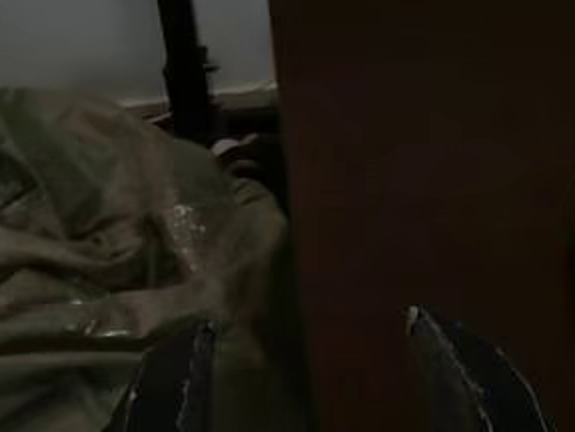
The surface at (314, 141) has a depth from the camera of 454 millimetres.
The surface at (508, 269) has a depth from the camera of 359 millimetres.
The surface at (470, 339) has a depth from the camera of 96 millimetres.
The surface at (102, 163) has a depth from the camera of 978 millimetres.
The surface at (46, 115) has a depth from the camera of 990 millimetres.
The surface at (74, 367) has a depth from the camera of 777 millimetres.
